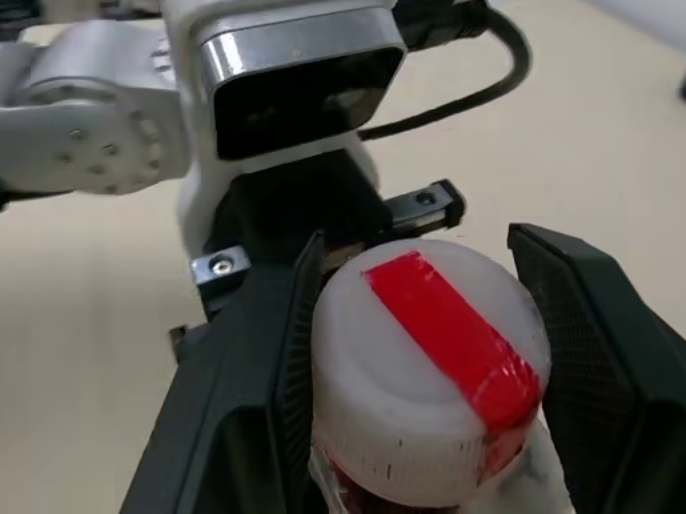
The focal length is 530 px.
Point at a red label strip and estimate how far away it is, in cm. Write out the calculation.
Location: (465, 346)
Edges: (393, 259), (527, 419)
Size in pixels = √((527 − 393)² + (419 − 259)²) = 209 px
Real size ≈ 3.0 cm
Distance from the camera = focal length × real size / size in pixels = 530 × 3.0 / 209 = 7.6 cm
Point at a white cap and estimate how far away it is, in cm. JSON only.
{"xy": [396, 424], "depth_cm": 7.1}
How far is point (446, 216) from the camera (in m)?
0.16
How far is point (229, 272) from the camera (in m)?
0.13
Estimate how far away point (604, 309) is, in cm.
7.0
